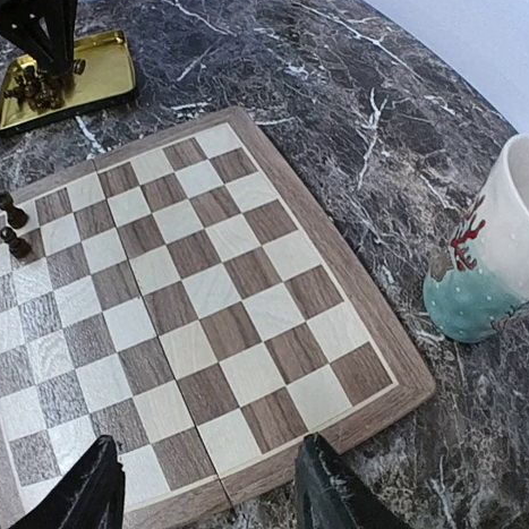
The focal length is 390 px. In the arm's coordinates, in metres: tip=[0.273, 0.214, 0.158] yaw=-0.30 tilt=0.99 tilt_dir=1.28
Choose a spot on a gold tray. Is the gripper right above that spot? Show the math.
Gold tray: at (107, 84)
Going straight down, the gripper lands at: (216, 464)
Error right in the picture ≈ -0.123 m
Error up in the picture ≈ 0.394 m
Picture right, in the arm's axes = (cos(yaw), sin(yaw)) = (cos(-0.30), sin(-0.30)) = (0.955, -0.296)
Picture up, in the arm's axes = (-sin(yaw), cos(yaw)) = (0.296, 0.955)
Move = error right · picture right + error up · picture up = -0.123 · (0.955, -0.296) + 0.394 · (0.296, 0.955) = (-0.001, 0.413) m
Goal = tip + move = (0.273, 0.214) + (-0.001, 0.413) = (0.272, 0.627) m
Distance to move = √((-0.001)² + 0.413²) = 0.413 m
Lined up (within 0.02 m)? 0.413 ≥ 0.02, so no
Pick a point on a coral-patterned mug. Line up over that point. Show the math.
Coral-patterned mug: at (509, 262)
Going straight down, the gripper lands at: (216, 464)
Error right in the picture ≈ 0.159 m
Error up in the picture ≈ 0.078 m
Picture right, in the arm's axes = (cos(yaw), sin(yaw)) = (cos(-0.30), sin(-0.30)) = (0.955, -0.296)
Picture up, in the arm's axes = (-sin(yaw), cos(yaw)) = (0.296, 0.955)
Move = error right · picture right + error up · picture up = 0.159 · (0.955, -0.296) + 0.078 · (0.296, 0.955) = (0.175, 0.027) m
Goal = tip + move = (0.273, 0.214) + (0.175, 0.027) = (0.448, 0.241) m
Distance to move = √(0.175² + 0.027²) = 0.177 m
Lined up already (within 0.02 m)? 0.177 ≥ 0.02, so no
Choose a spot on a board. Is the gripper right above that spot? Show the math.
Board: at (189, 314)
Going straight down, the gripper lands at: (216, 464)
Error right in the picture ≈ -0.015 m
Error up in the picture ≈ 0.094 m
Picture right, in the arm's axes = (cos(yaw), sin(yaw)) = (cos(-0.30), sin(-0.30)) = (0.955, -0.296)
Picture up, in the arm's axes = (-sin(yaw), cos(yaw)) = (0.296, 0.955)
Move = error right · picture right + error up · picture up = -0.015 · (0.955, -0.296) + 0.094 · (0.296, 0.955) = (0.013, 0.094) m
Goal = tip + move = (0.273, 0.214) + (0.013, 0.094) = (0.286, 0.308) m
Distance to move = √(0.013² + 0.094²) = 0.095 m
Lined up (within 0.02 m)? 0.095 ≥ 0.02, so no
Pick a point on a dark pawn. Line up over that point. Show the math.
Dark pawn: at (16, 214)
Going straight down, the gripper lands at: (216, 464)
Error right in the picture ≈ -0.157 m
Error up in the picture ≈ 0.175 m
Picture right, in the arm's axes = (cos(yaw), sin(yaw)) = (cos(-0.30), sin(-0.30)) = (0.955, -0.296)
Picture up, in the arm's axes = (-sin(yaw), cos(yaw)) = (0.296, 0.955)
Move = error right · picture right + error up · picture up = -0.157 · (0.955, -0.296) + 0.175 · (0.296, 0.955) = (-0.098, 0.214) m
Goal = tip + move = (0.273, 0.214) + (-0.098, 0.214) = (0.175, 0.428) m
Distance to move = √((-0.098)² + 0.214²) = 0.235 m
Lined up already (within 0.02 m)? 0.235 ≥ 0.02, so no
